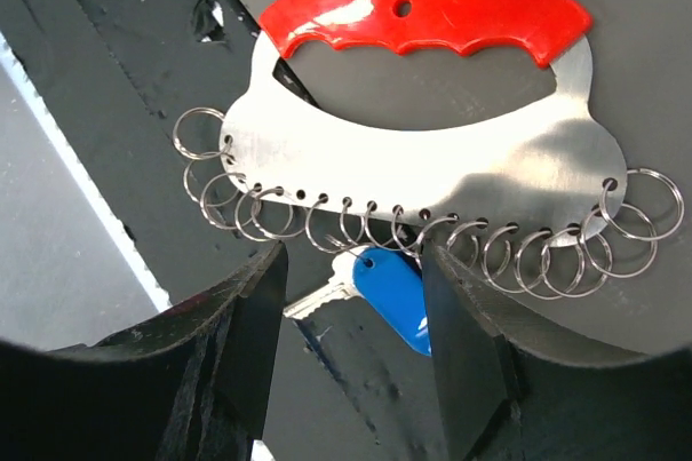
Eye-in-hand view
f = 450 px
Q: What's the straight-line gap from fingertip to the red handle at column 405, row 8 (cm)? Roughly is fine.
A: I'd put it at 8 centimetres.
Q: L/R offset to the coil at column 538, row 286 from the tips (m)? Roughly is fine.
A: Roughly 0.06 metres to the right for the coil at column 538, row 286.
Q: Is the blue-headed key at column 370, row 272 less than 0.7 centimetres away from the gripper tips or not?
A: No
